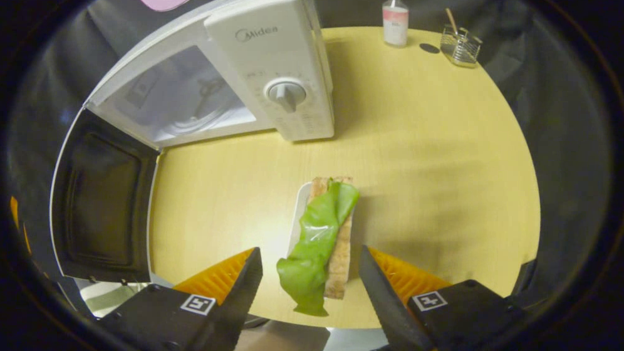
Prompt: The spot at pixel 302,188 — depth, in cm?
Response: The spot at pixel 302,188 sits about 25 centimetres away.

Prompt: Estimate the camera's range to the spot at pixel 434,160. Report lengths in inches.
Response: About 11 inches from the camera.

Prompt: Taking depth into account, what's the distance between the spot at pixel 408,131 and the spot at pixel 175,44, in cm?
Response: It's about 35 centimetres.

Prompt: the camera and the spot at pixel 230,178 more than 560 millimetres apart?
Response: no

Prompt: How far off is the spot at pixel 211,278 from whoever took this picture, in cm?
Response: About 9 centimetres from the camera.

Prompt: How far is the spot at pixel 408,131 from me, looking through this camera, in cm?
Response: Maybe 30 centimetres.

